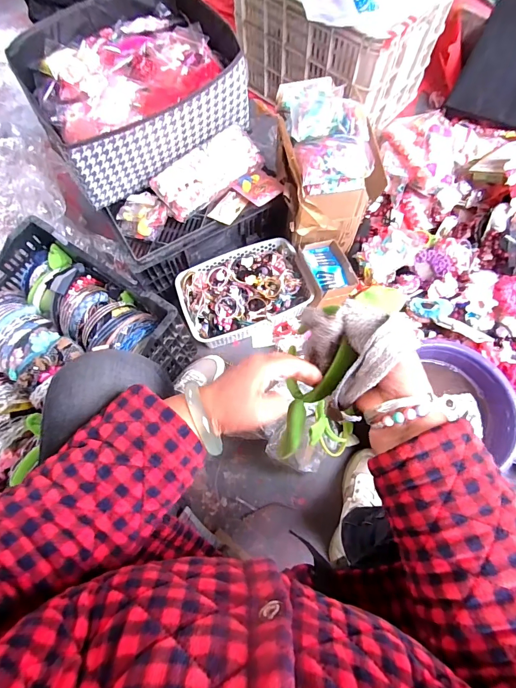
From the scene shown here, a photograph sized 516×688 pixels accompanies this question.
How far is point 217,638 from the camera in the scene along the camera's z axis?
0.613ft

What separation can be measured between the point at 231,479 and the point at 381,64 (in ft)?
3.396

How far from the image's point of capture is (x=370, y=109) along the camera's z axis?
38.41 inches

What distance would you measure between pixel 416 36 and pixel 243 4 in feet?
1.521

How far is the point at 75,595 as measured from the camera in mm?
222

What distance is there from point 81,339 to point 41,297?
131mm

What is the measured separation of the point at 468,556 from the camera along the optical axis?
26.2cm

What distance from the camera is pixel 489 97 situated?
1053 millimetres

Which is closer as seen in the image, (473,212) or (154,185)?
(154,185)

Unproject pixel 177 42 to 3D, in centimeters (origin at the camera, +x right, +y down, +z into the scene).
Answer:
(-16.6, -60.9, 72.1)

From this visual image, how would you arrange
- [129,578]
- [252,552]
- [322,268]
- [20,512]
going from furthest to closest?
[322,268]
[252,552]
[20,512]
[129,578]

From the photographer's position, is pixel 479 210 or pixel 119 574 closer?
pixel 119 574

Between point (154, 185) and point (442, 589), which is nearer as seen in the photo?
point (442, 589)

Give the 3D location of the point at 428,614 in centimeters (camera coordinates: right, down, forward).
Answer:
(13.5, 21.6, 28.2)

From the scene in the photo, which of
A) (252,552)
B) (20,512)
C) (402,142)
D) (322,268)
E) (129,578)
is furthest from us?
(402,142)

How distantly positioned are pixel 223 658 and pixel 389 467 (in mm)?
189

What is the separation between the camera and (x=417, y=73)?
1.065 metres

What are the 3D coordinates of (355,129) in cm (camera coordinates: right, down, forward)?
(18.2, -40.3, 68.4)

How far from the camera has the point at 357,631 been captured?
9.08 inches

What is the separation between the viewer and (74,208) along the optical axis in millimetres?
1056

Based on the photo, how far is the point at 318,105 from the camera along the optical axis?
69.1 cm

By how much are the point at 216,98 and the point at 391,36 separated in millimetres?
439

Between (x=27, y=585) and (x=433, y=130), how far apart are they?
1196mm
